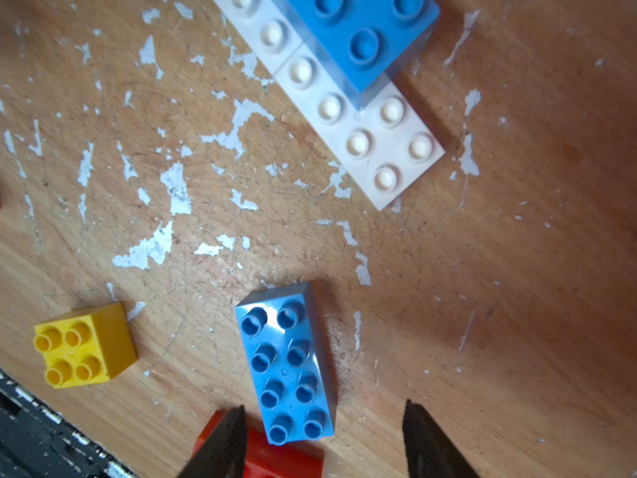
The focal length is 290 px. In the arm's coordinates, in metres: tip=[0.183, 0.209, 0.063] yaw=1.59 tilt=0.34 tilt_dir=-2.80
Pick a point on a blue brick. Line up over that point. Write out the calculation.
Blue brick: pixel (289, 366)
Going straight down, the gripper lands at: (339, 348)
Offset right in the picture ≈ -0.021 m
Offset up in the picture ≈ 0.000 m
Picture right, in the arm's axes = (cos(yaw), sin(yaw)) = (cos(1.59), sin(1.59)) = (-0.019, 1.000)
Picture up, in the arm's axes = (-sin(yaw), cos(yaw)) = (-1.000, -0.019)
Move = offset right · picture right + offset up · picture up = -0.021 · (-0.019, 1.000) + 0.000 · (-1.000, -0.019) = (0.000, -0.021) m
Goal = tip + move = (0.183, 0.209) + (0.000, -0.021) = (0.183, 0.188) m
Distance to move = √(0.000² + (-0.021)²) = 0.021 m
Already lined up (within 0.02 m)? 0.021 ≥ 0.02, so no
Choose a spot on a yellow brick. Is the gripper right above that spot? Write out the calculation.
Yellow brick: pixel (85, 344)
Going straight down, the gripper lands at: (339, 348)
Offset right in the picture ≈ -0.121 m
Offset up in the picture ≈ 0.004 m
Picture right, in the arm's axes = (cos(yaw), sin(yaw)) = (cos(1.59), sin(1.59)) = (-0.019, 1.000)
Picture up, in the arm's axes = (-sin(yaw), cos(yaw)) = (-1.000, -0.019)
Move = offset right · picture right + offset up · picture up = -0.121 · (-0.019, 1.000) + 0.004 · (-1.000, -0.019) = (-0.002, -0.121) m
Goal = tip + move = (0.183, 0.209) + (-0.002, -0.121) = (0.181, 0.088) m
Distance to move = √((-0.002)² + (-0.121)²) = 0.121 m
Lined up (within 0.02 m)? 0.121 ≥ 0.02, so no
